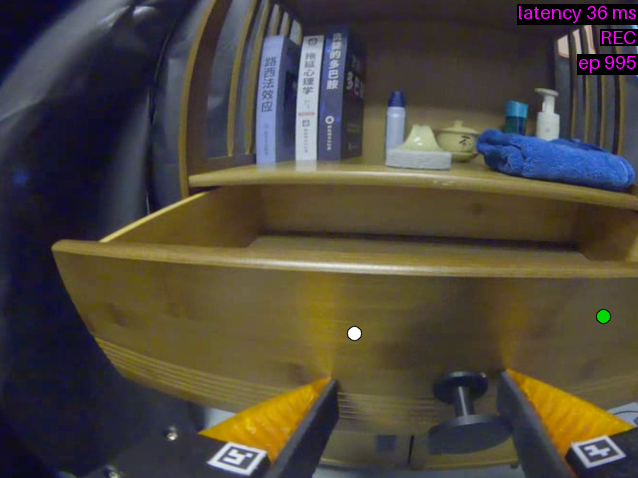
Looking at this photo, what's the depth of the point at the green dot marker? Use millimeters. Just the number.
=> 95
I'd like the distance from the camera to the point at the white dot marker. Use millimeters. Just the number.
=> 128
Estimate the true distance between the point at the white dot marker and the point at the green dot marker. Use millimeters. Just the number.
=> 118
